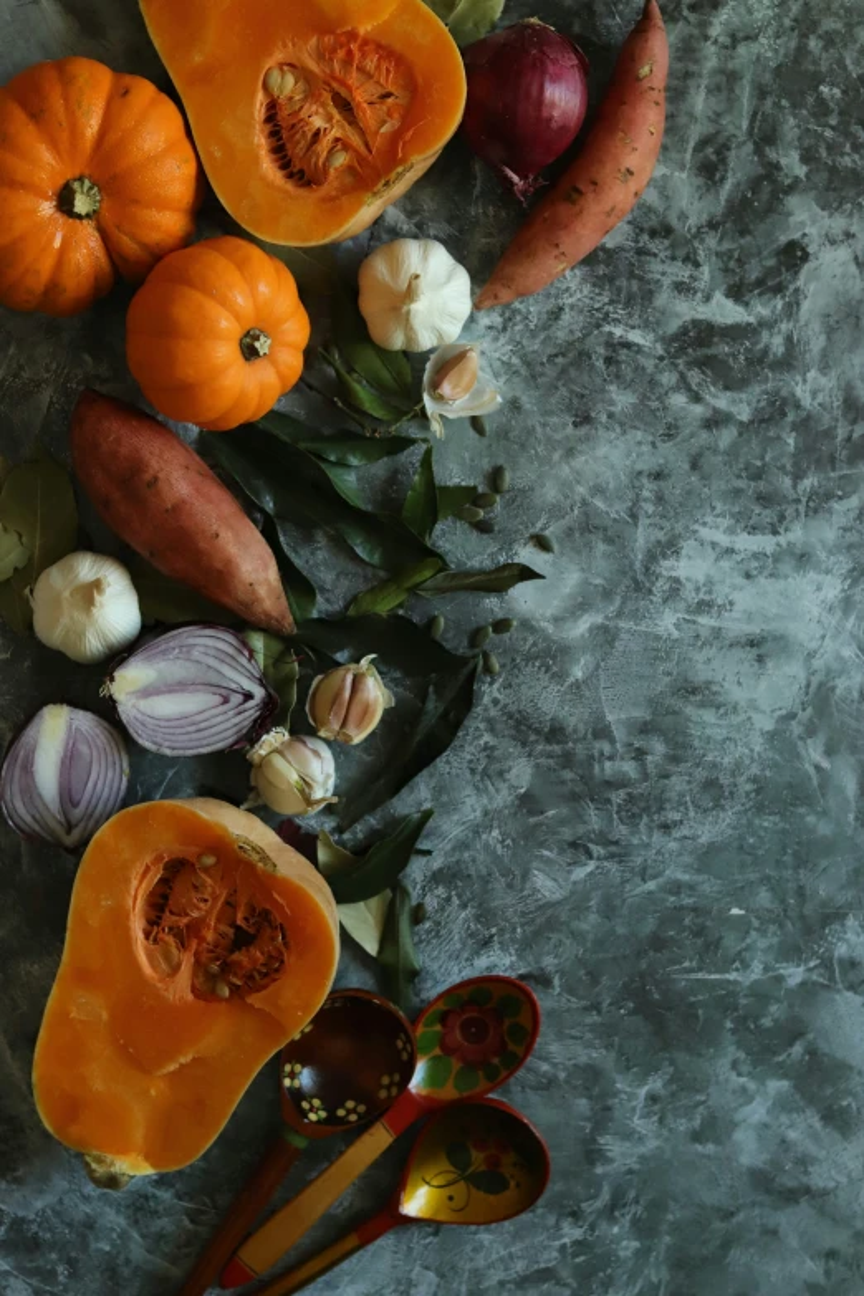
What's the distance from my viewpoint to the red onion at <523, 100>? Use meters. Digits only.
0.762
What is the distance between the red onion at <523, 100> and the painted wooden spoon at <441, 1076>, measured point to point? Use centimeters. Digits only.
48.6
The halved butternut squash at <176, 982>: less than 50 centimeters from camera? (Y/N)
N
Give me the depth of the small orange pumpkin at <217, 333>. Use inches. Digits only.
28.4
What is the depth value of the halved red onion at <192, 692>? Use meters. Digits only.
0.769
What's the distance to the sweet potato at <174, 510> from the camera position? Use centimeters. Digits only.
75.0
